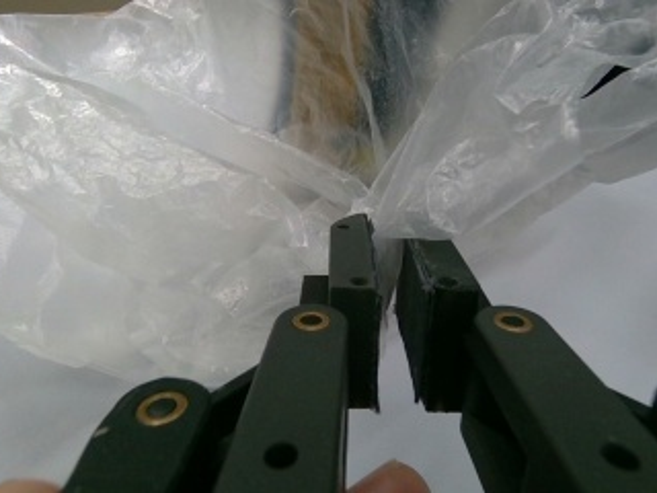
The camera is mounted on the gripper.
nearer of point column 643, row 378 and point column 319, row 403 ... point column 319, row 403
point column 452, row 194 distance to camera ... 10 cm
far object point column 462, row 374 vs point column 185, row 276 ... point column 185, row 276
point-to-point distance point column 462, row 374–point column 452, row 194 ... 4 cm
point column 280, row 344 depth estimate ... 7 cm
